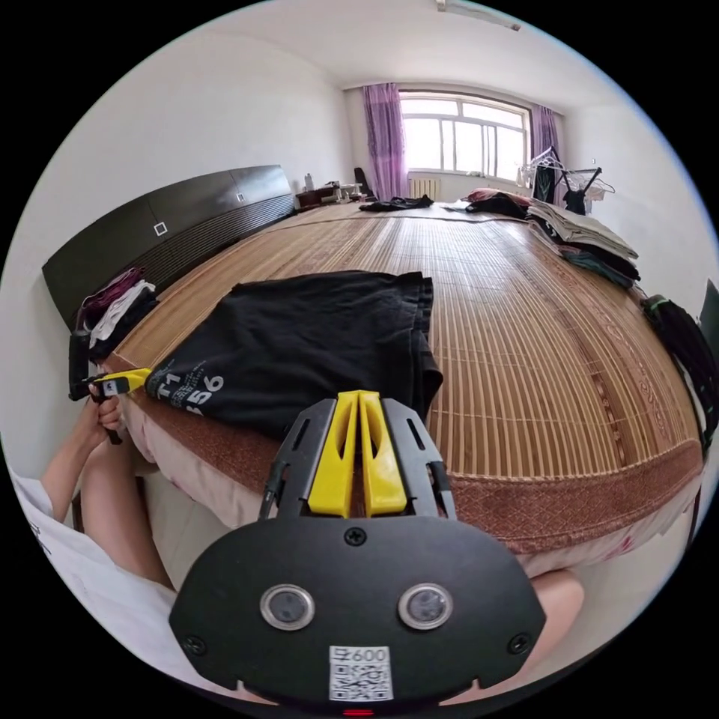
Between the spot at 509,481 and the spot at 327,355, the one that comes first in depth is the spot at 509,481.
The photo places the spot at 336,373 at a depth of 24 cm.
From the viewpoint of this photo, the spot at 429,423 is 20 cm away.
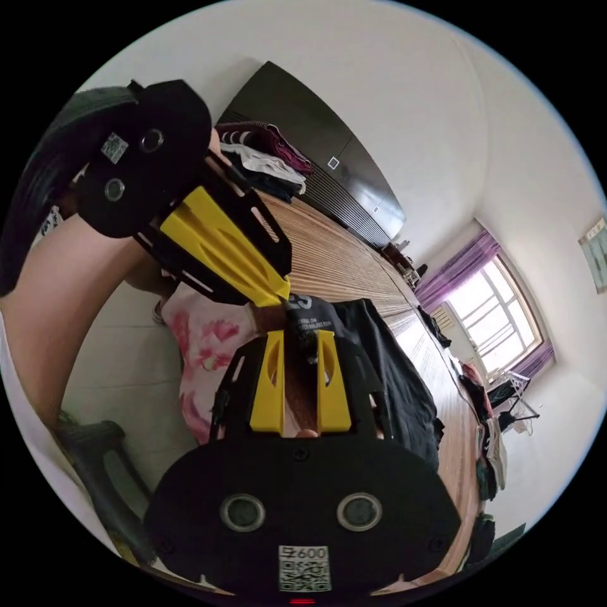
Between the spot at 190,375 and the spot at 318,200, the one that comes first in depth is the spot at 190,375.
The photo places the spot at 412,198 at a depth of 159 cm.
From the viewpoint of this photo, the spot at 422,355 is 60 cm away.
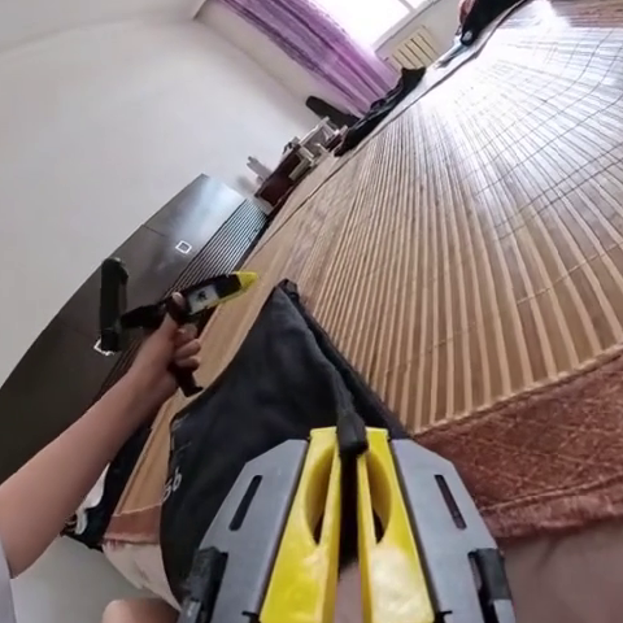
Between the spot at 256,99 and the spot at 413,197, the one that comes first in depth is the spot at 413,197.
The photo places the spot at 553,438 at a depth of 12 cm.
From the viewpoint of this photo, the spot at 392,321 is 30 cm away.
